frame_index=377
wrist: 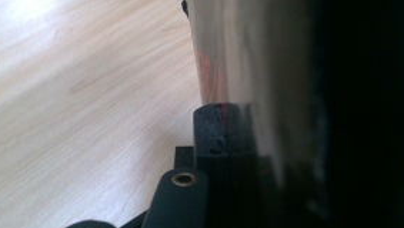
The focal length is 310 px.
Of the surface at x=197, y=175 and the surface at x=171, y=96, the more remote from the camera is the surface at x=171, y=96.
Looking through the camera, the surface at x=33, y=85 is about 241 millimetres away.
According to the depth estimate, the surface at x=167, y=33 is 319 millimetres from the camera.
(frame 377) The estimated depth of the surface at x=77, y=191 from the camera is 206 millimetres.
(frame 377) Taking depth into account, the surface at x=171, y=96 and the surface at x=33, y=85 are 112 millimetres apart.
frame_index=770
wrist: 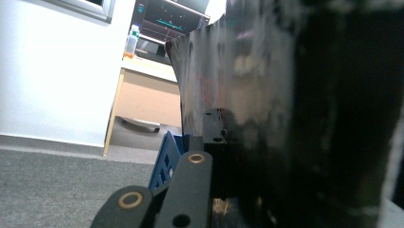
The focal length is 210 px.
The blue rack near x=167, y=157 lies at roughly 226 millimetres from the camera.
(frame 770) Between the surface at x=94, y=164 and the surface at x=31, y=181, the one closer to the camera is the surface at x=31, y=181.
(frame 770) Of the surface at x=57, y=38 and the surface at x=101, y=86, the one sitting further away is the surface at x=101, y=86.
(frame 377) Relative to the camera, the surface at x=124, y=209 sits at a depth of 209 millimetres.
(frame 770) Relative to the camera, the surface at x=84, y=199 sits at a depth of 1129 millimetres.
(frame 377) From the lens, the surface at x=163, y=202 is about 65 millimetres away.
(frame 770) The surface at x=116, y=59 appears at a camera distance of 1307 millimetres.
